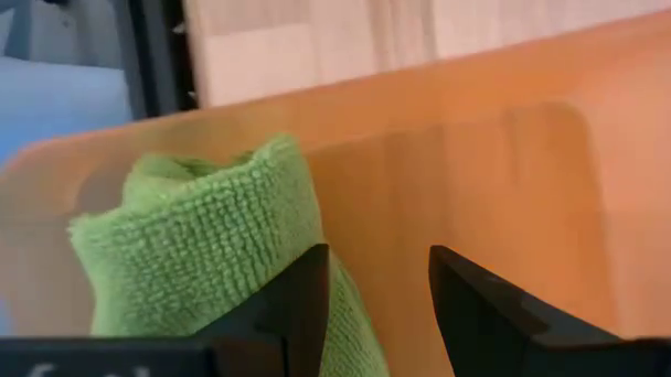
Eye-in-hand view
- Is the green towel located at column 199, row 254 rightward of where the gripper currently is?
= no
